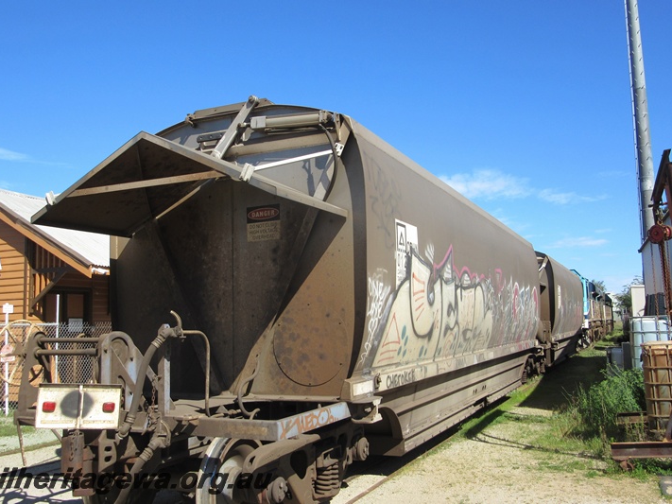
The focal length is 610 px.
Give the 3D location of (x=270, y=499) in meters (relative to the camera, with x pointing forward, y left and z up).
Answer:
(4.62, 0.50, -1.89)

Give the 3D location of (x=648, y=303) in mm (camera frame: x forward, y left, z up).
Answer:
(22832, -11800, -1924)

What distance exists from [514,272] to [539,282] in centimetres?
353

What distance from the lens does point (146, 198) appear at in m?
5.98

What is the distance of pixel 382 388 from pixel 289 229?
1.70 meters

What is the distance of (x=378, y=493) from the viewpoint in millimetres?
6444

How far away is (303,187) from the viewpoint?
565 centimetres

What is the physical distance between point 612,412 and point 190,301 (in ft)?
21.5

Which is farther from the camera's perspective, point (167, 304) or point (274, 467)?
point (167, 304)

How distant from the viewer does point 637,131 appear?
2138cm

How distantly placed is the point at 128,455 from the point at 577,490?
4.74 metres

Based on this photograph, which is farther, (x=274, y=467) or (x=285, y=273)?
(x=285, y=273)

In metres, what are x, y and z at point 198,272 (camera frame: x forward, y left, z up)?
(6.13, 1.39, -0.21)

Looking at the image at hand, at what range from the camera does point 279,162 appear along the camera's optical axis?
18.9 feet

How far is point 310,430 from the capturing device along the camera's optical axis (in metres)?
4.88

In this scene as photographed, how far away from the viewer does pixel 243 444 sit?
483 centimetres

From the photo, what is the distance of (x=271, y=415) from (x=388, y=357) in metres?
1.23

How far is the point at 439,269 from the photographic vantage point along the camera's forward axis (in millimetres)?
7134

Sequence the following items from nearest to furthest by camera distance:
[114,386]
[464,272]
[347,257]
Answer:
[114,386] < [347,257] < [464,272]

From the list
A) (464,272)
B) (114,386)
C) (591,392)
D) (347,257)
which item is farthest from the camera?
(591,392)

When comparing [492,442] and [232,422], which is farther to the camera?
[492,442]

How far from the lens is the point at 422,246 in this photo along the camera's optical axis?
21.7 ft

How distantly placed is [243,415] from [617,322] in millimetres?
63353
